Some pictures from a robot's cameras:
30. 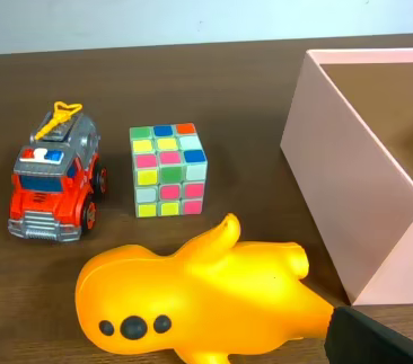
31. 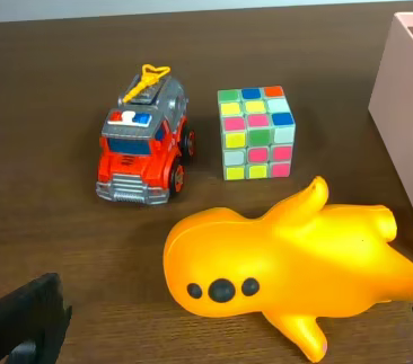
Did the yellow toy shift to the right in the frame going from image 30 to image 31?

Yes.

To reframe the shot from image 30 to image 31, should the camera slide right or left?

Left.

